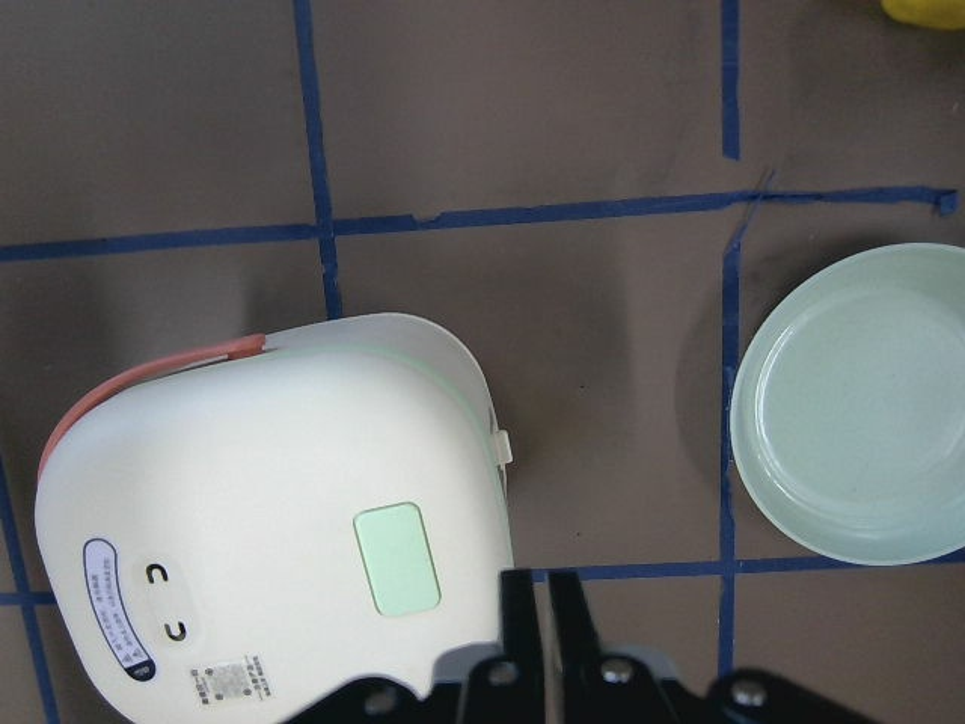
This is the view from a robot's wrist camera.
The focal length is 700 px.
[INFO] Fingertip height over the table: 28.3 centimeters
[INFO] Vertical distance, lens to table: 42.7 centimeters
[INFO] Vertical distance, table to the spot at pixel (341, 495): 18.4 centimeters
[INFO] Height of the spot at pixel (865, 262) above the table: 1.5 centimeters
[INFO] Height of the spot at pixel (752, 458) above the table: 2.0 centimeters
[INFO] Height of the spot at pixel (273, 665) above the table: 18.4 centimeters
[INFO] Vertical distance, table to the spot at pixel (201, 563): 18.6 centimeters
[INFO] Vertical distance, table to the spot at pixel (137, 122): 0.0 centimeters
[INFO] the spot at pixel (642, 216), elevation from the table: 0.0 centimeters
